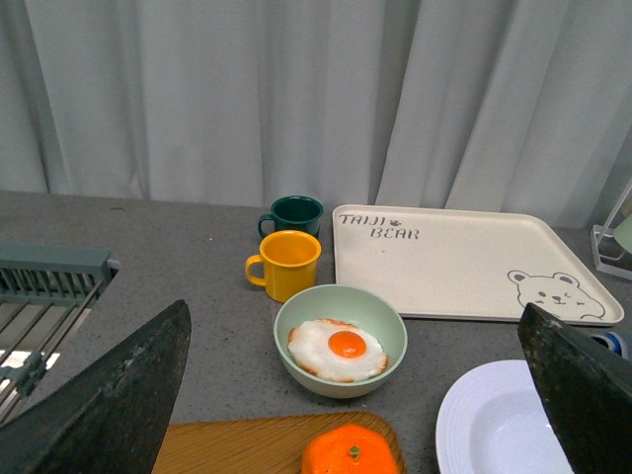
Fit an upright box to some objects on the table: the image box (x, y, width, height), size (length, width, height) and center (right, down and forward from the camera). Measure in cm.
1. green bowl: [274, 284, 134, 115]; [13.5, 13.1, 5.4]; [2.4, 11.9, 41.8] cm

